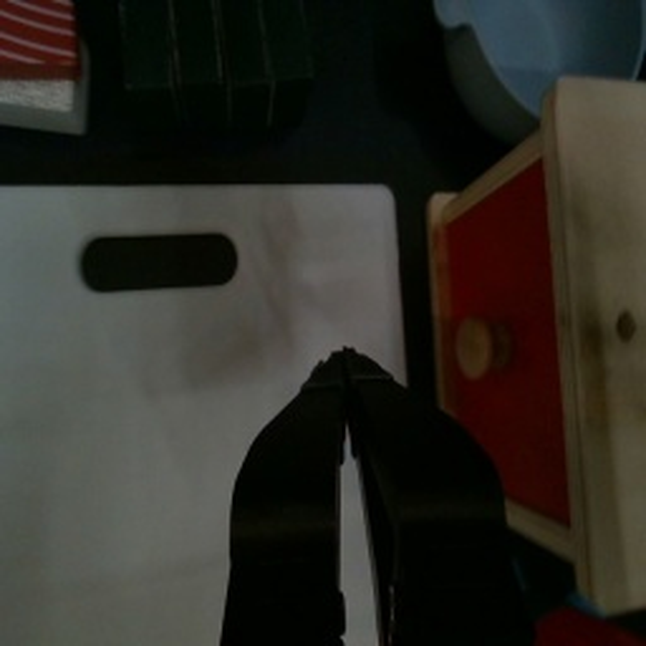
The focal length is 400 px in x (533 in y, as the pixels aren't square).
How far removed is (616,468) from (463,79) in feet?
0.555

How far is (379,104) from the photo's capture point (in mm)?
247

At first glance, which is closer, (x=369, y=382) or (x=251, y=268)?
(x=369, y=382)

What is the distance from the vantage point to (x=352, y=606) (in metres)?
0.222

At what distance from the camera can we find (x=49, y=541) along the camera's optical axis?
0.191m

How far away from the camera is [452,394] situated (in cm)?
22.7

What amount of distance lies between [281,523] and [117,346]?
168 mm

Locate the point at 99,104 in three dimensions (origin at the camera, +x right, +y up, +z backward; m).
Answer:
(-0.119, 0.088, -0.210)

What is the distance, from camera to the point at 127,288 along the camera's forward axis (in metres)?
0.207

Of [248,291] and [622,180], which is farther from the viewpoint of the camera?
[248,291]

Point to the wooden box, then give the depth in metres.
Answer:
(569, 304), 0.144 metres

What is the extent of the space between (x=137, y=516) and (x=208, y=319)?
0.274 ft

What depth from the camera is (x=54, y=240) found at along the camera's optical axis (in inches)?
7.90

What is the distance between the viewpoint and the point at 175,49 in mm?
191

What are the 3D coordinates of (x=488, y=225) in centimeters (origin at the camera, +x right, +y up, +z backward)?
(8.3, 3.6, -19.6)

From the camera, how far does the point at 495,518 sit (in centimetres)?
7.0

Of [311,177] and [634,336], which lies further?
[311,177]

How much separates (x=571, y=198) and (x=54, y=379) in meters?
0.240
